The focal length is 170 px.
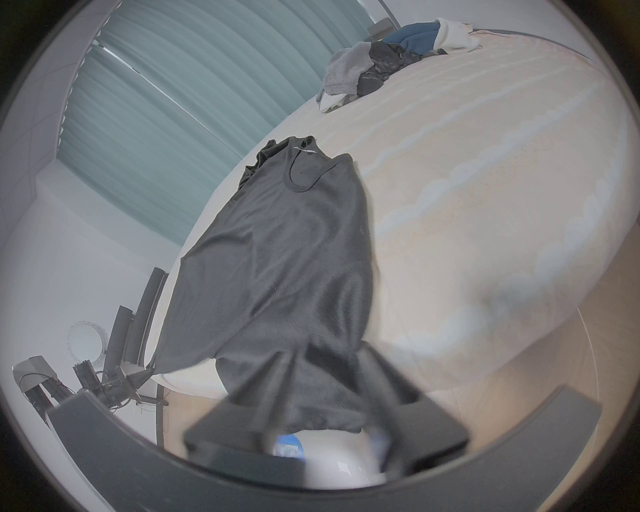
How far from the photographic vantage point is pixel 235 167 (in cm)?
111.6

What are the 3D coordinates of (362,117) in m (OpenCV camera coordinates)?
(0.068, -0.224, 0.228)

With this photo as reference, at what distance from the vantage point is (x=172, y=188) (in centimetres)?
148.0

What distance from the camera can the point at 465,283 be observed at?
68 mm

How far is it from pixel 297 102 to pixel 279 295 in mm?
1648

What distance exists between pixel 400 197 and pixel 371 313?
83 millimetres

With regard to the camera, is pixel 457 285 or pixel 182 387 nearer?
pixel 457 285

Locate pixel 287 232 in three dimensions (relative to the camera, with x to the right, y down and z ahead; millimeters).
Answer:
(-33, -24, 173)

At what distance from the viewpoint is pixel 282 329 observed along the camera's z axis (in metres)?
0.132

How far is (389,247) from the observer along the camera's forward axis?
0.102m

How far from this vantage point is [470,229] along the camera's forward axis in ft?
0.245

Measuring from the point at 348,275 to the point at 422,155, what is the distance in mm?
119

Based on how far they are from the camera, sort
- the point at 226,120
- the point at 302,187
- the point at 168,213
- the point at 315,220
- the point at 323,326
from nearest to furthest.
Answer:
the point at 323,326 → the point at 315,220 → the point at 302,187 → the point at 226,120 → the point at 168,213

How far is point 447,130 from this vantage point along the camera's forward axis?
4.40 inches

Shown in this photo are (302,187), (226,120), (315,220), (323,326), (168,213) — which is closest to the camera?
(323,326)

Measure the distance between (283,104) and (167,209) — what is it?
70.86 inches

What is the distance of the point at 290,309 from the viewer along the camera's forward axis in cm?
13.0

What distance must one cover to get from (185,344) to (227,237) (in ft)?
0.665

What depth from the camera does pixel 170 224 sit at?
182.1cm

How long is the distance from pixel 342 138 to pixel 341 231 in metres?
0.185

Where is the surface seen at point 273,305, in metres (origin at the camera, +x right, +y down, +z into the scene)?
(-0.037, 0.039, 0.131)

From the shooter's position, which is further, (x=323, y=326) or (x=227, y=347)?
(x=227, y=347)

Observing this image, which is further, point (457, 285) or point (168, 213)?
point (168, 213)
